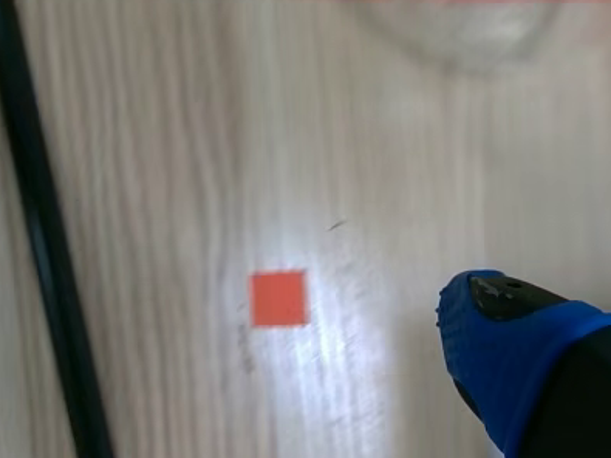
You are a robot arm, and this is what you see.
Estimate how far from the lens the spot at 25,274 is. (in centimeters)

17.8 centimeters.

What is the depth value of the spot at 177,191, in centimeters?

That's 19.7 centimeters.

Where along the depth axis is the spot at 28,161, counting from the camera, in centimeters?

Somewhere near 17.7 centimeters.

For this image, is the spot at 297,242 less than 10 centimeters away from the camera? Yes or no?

No

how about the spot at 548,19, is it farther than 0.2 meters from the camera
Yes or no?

Yes

